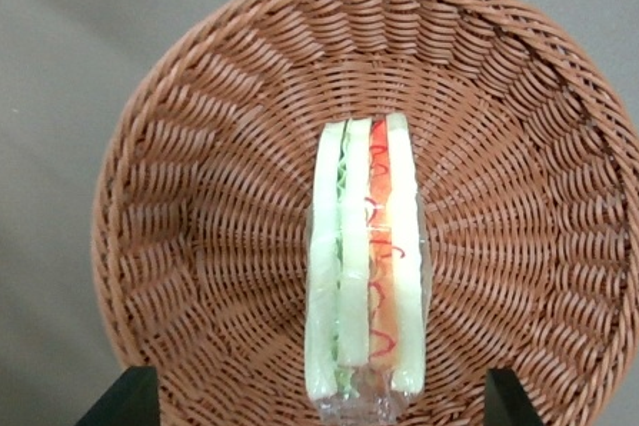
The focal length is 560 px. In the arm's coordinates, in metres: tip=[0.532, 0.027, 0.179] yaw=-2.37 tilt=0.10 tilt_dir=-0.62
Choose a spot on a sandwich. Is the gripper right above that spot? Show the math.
Sandwich: at (366, 263)
Going straight down, the gripper lands at: (339, 317)
Gap right in the image ≈ 0.011 m
Gap up in the image ≈ 0.019 m
Image right, in the arm's axes = (cos(yaw), sin(yaw)) = (cos(-2.37), sin(-2.37)) = (-0.717, -0.697)
Image up, in the arm's axes = (-sin(yaw), cos(yaw)) = (0.697, -0.717)
Move = gap right × image right + gap up × image up = 0.011 × (-0.717, -0.697) + 0.019 × (0.697, -0.717) = (0.005, -0.021) m
Goal = tip + move = (0.532, 0.027) + (0.005, -0.021) = (0.537, 0.006) m
Distance to move = √(0.005² + (-0.021)²) = 0.022 m
Lined up (within 0.02 m)? 0.022 ≥ 0.02, so no
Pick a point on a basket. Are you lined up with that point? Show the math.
Basket: at (193, 135)
Going straight down, the gripper lands at: (339, 317)
Gap right in the image ≈ -0.087 m
Gap up in the image ≈ 0.079 m
Image right, in the arm's axes = (cos(yaw), sin(yaw)) = (cos(-2.37), sin(-2.37)) = (-0.717, -0.697)
Image up, in the arm's axes = (-sin(yaw), cos(yaw)) = (0.697, -0.717)
Move = gap right × image right + gap up × image up = -0.087 × (-0.717, -0.697) + 0.079 × (0.697, -0.717) = (0.117, 0.004) m
Goal = tip + move = (0.532, 0.027) + (0.117, 0.004) = (0.649, 0.031) m
Distance to move = √(0.117² + 0.004²) = 0.117 m
Lined up (within 0.02 m)? 0.117 ≥ 0.02, so no
